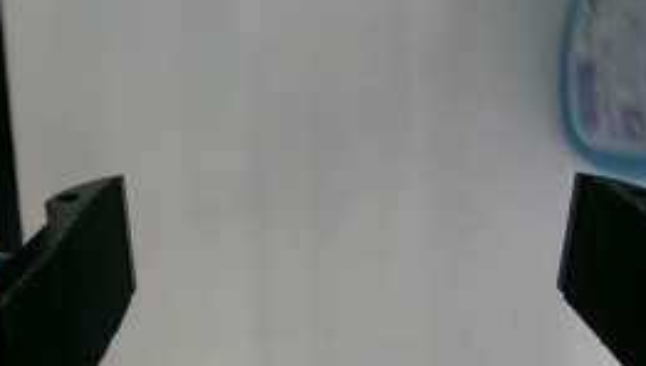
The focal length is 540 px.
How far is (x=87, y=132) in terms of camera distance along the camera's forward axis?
19.6cm

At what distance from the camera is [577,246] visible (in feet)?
0.332

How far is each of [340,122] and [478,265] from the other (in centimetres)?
7.4

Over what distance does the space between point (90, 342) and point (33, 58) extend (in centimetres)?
15.1

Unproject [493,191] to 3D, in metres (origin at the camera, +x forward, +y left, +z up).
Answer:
(0.203, -0.063, -0.003)

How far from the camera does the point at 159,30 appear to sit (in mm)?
195

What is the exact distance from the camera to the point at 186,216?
200 mm

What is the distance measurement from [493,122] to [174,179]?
12.0cm

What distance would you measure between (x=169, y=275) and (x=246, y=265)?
0.029 m

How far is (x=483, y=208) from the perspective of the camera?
0.203 m

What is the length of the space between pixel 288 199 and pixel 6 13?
127 millimetres

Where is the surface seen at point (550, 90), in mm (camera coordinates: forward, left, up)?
(201, -83, 34)

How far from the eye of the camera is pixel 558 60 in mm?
201

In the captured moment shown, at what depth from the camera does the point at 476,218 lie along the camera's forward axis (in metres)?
0.204

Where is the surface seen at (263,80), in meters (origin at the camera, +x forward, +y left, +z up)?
(0.197, 0.022, 0.038)

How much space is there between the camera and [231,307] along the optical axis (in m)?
0.203

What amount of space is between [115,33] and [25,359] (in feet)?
0.515

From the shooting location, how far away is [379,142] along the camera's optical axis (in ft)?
0.657
